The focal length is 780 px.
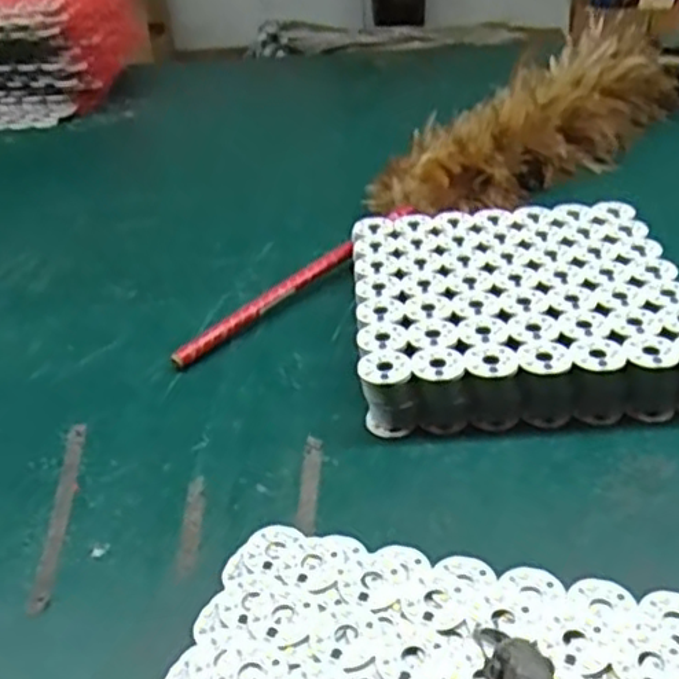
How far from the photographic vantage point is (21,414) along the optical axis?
510 mm

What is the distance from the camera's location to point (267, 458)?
455 millimetres

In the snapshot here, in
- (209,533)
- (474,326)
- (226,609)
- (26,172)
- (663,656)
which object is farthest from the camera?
(26,172)

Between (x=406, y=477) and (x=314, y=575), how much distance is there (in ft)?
0.289

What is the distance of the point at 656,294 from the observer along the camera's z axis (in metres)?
0.498

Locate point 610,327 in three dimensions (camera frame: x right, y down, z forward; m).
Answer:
(0.164, -0.007, 0.472)

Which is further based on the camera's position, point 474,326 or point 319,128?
point 319,128

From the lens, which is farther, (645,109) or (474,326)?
(645,109)

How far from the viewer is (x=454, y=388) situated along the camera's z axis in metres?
0.449

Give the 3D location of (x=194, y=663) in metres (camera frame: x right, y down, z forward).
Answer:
(-0.063, 0.140, 0.340)

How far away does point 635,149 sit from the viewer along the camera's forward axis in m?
0.806

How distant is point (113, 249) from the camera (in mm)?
697

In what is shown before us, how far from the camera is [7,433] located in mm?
497

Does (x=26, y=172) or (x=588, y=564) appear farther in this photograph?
(x=26, y=172)

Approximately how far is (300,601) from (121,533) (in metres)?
0.115

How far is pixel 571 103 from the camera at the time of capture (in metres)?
0.764

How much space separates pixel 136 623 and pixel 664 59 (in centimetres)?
80.2

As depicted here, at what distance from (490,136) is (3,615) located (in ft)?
1.763

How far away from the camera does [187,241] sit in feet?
2.246

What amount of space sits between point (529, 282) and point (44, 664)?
0.360 metres

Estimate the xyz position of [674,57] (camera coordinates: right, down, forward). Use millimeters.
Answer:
(371, -313, 863)

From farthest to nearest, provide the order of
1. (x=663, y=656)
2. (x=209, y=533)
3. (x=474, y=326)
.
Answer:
(x=474, y=326)
(x=209, y=533)
(x=663, y=656)

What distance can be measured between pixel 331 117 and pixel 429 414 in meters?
0.576
